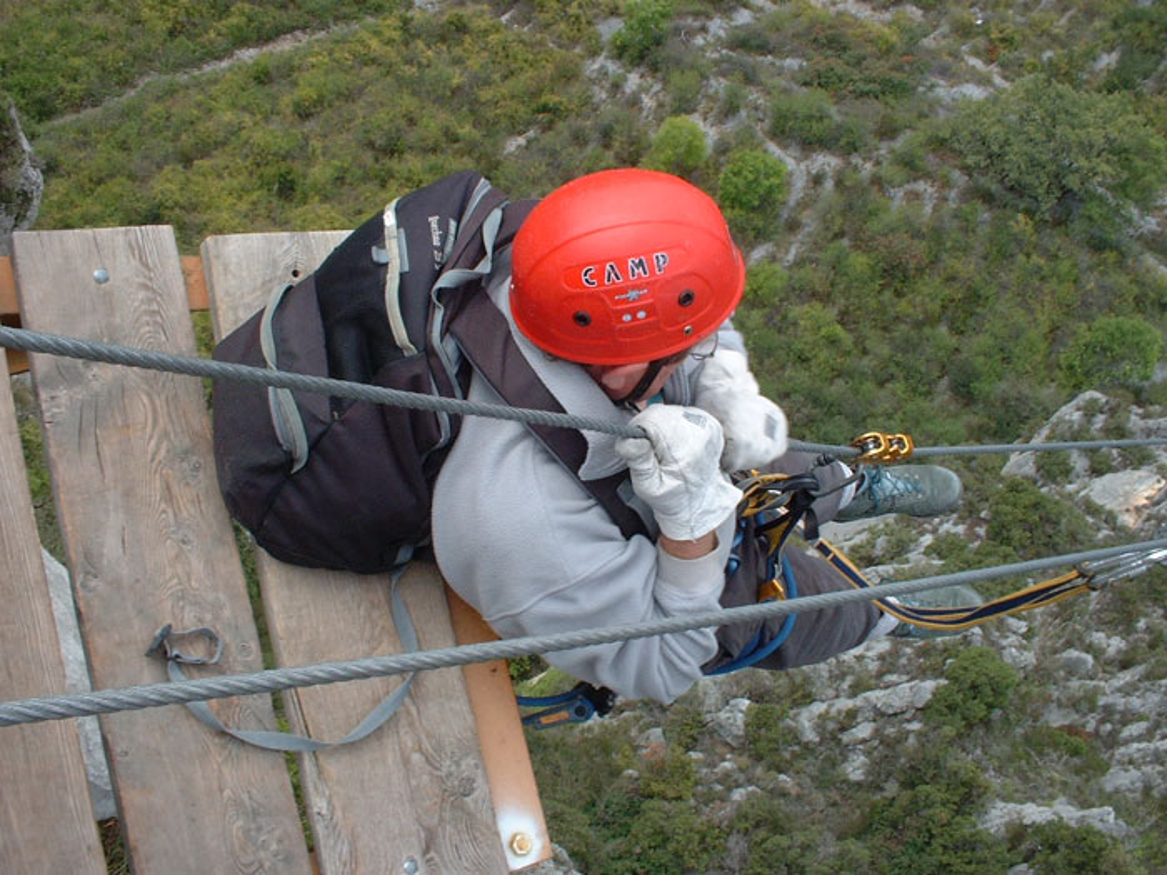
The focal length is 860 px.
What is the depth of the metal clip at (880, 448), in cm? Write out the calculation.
Endpoints: (852, 446), (913, 442)
Physical size ≈ 22.0 cm
Apparent size = √((913 - 852)² + (446 - 442)²) = 61 px
Distance from the camera = focal length × physical size / apparent size = 860 × 22.0 / 61 = 310.2 cm
